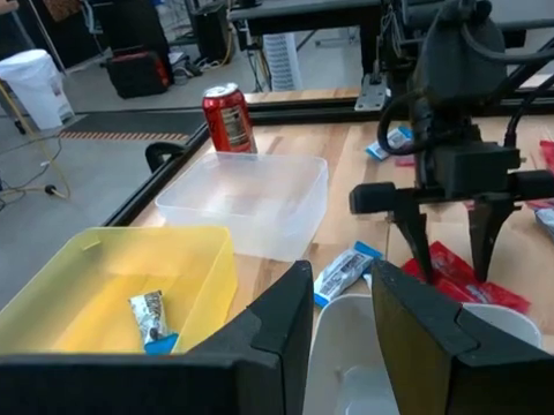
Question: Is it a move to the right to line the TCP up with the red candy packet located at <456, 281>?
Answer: yep

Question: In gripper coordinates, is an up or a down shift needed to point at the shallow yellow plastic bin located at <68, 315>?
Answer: Go down.

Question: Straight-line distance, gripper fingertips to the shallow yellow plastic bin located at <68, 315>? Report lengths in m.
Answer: Roughly 0.397 m.

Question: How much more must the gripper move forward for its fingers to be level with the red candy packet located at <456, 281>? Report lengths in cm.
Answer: I'd say 21.8 cm.

